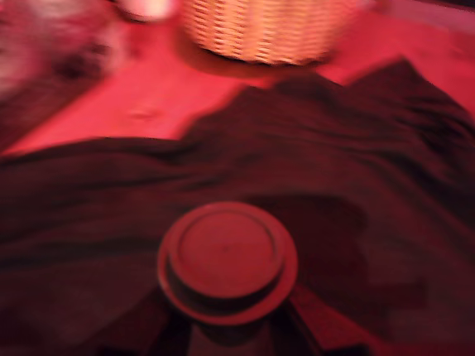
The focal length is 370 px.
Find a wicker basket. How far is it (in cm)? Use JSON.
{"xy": [271, 26], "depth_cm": 43.6}
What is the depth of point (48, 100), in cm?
38.5
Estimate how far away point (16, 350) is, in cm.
23.9
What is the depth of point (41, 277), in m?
0.272
